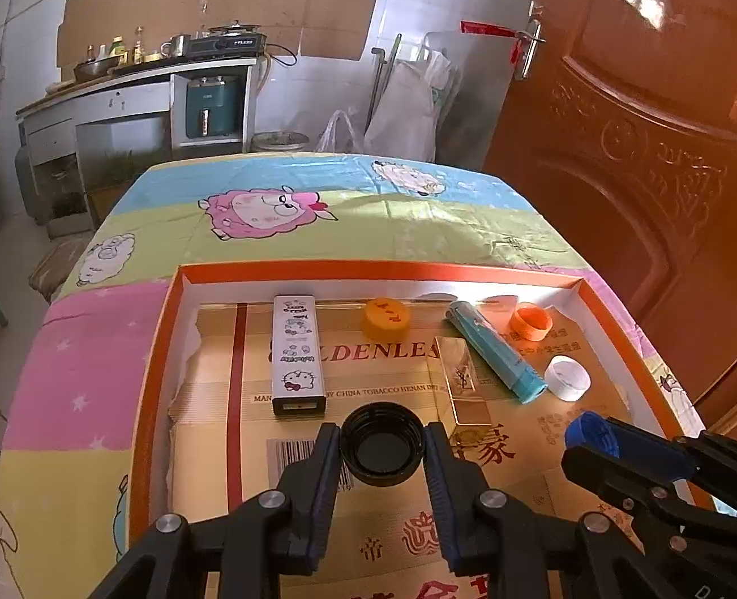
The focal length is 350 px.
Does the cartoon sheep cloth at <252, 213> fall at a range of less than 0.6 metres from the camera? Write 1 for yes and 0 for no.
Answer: 1
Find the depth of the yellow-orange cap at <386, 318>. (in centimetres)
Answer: 20.2 centimetres
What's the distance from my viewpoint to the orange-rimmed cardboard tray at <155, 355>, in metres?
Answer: 0.138 metres
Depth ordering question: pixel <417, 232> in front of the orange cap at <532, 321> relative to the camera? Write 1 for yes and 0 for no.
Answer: 0
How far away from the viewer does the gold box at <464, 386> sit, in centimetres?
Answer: 15.8 centimetres
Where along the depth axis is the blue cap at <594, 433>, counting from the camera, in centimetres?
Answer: 12.8 centimetres
